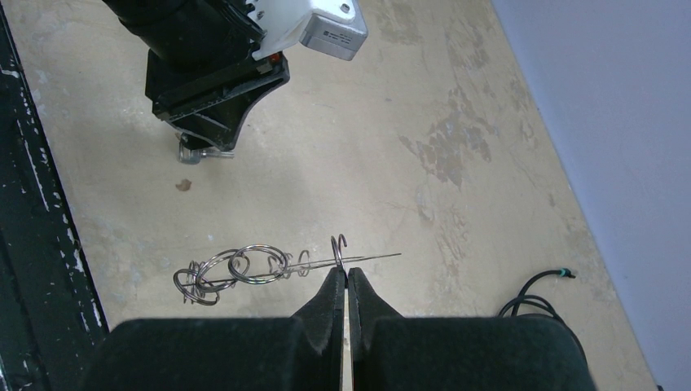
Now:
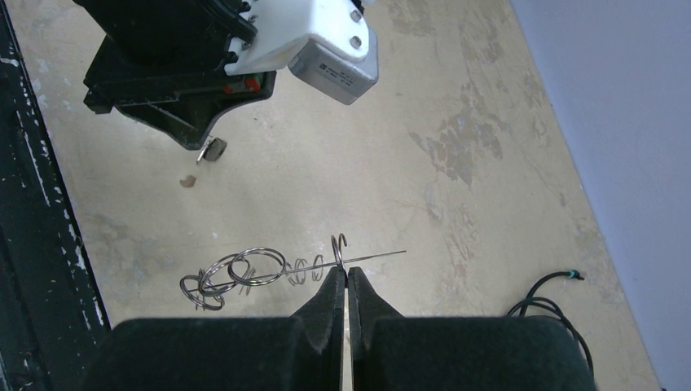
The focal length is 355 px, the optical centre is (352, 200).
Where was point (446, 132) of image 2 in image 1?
[435, 136]
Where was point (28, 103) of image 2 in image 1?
[28, 112]
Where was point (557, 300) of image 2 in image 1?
[549, 298]
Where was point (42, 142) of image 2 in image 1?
[42, 150]
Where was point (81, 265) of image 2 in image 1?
[80, 268]
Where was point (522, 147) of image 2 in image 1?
[510, 149]
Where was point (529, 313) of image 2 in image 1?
[521, 311]
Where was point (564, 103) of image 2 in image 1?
[550, 107]
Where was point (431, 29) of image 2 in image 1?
[418, 38]
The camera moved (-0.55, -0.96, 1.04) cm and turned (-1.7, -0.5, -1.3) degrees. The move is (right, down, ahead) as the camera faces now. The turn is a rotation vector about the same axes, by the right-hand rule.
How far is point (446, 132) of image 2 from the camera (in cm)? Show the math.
Same point in image 1: (435, 136)
Lens distortion: small
Without the rotation = (435, 136) rotated by (1.7, 0.5, 1.3) degrees = (440, 127)
Shift in x = 440 - 446 = -6 px, too small to triangulate
Estimated depth ≈ 49.3 cm
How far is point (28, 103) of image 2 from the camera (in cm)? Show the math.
Same point in image 1: (28, 112)
Lens distortion: small
Without the rotation = (28, 112) rotated by (1.7, 0.5, 1.3) degrees = (33, 94)
Shift in y = 94 - 103 = -9 px, too small to triangulate
Estimated depth ≈ 28.2 cm
